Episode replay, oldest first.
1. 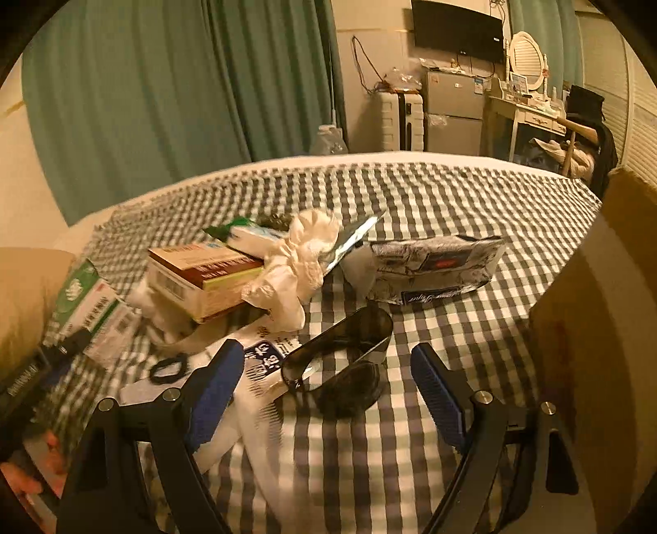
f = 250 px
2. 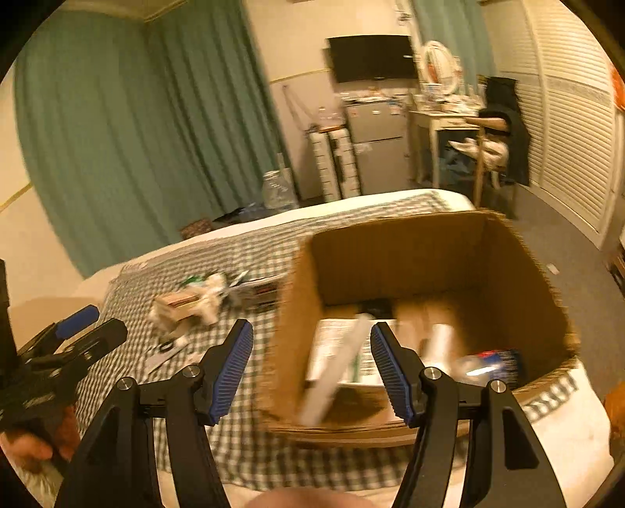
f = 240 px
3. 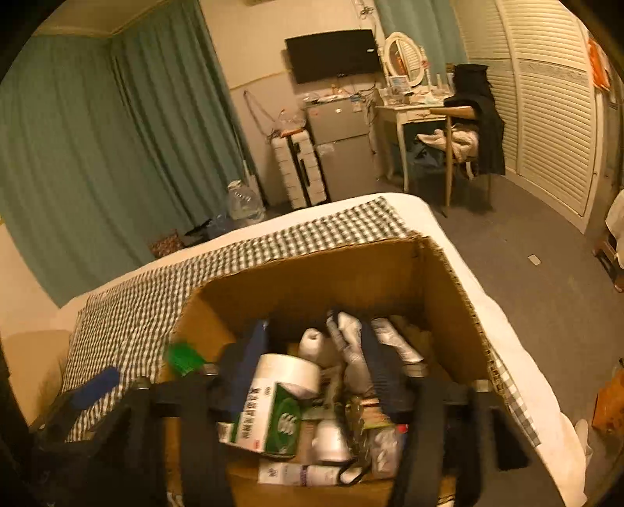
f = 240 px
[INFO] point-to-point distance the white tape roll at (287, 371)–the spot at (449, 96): 232.5 cm.
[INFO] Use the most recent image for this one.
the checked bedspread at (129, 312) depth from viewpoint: 49.4 cm.
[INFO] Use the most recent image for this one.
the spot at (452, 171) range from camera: 122.2 cm.
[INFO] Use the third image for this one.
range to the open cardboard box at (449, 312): 19.2 cm.
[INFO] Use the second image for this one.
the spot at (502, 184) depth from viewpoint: 168.8 cm.
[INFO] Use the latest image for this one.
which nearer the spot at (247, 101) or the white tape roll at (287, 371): The white tape roll at (287, 371).
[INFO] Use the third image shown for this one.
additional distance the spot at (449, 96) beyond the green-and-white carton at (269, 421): 128.9 cm.
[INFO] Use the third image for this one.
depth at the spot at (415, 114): 139.4 cm.
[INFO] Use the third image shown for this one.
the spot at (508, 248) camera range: 107.9 cm.
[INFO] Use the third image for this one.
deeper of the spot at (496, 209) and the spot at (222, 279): The spot at (496, 209).
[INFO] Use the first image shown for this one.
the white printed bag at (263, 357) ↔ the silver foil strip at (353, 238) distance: 11.7 cm.
